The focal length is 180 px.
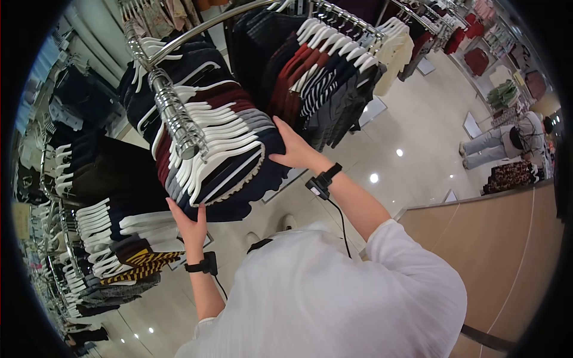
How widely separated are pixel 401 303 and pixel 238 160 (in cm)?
43.9

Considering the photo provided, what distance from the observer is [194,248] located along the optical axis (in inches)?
15.59

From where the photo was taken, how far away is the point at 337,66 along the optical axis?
49.1 cm

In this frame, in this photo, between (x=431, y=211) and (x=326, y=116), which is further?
(x=431, y=211)

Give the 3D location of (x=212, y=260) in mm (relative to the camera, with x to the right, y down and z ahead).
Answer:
(-220, 233, 448)

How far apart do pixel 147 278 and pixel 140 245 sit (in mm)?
568

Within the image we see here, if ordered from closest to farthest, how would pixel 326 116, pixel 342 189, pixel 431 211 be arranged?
pixel 342 189 < pixel 326 116 < pixel 431 211

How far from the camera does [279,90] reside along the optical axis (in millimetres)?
621

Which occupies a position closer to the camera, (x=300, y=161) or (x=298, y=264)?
(x=298, y=264)

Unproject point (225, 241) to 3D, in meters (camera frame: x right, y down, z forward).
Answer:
(-0.574, 0.564, 1.480)

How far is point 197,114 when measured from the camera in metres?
0.401

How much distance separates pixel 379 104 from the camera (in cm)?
174.2

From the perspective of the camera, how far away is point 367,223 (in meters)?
0.375

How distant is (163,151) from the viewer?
0.442m

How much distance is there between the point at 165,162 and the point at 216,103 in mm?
226

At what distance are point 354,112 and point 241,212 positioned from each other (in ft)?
2.352

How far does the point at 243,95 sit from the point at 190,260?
1.707 feet

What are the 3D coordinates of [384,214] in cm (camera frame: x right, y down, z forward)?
(21.4, 8.3, 37.1)

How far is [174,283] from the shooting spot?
1.284m

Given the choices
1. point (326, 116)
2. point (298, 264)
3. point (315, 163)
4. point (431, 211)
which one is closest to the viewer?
point (298, 264)

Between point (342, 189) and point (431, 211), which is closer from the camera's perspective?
point (342, 189)

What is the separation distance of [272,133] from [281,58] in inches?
12.19

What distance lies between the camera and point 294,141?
1.505ft
